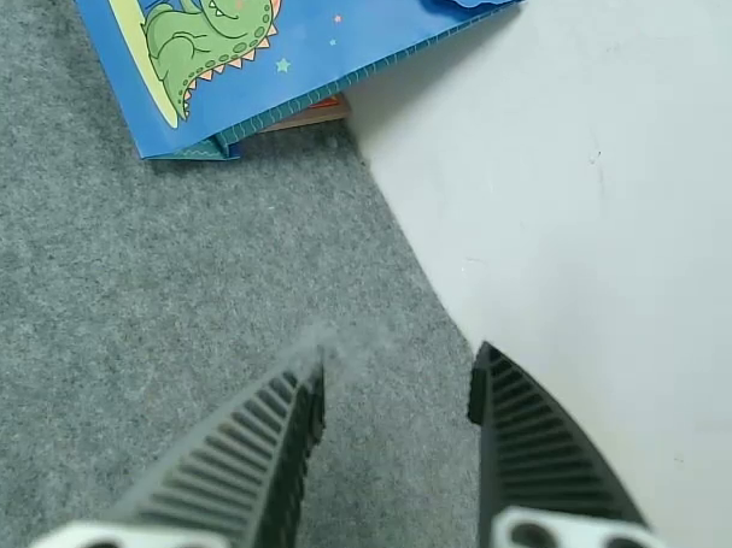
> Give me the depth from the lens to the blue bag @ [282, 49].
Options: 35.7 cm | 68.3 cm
35.7 cm
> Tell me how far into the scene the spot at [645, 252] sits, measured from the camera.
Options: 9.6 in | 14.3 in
14.3 in
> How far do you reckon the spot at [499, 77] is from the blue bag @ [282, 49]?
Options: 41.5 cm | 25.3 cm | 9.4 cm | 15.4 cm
15.4 cm
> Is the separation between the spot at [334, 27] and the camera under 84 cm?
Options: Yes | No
Yes
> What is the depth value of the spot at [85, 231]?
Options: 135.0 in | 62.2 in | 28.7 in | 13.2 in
13.2 in
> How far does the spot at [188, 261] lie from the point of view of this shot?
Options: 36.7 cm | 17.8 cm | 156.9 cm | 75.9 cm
36.7 cm
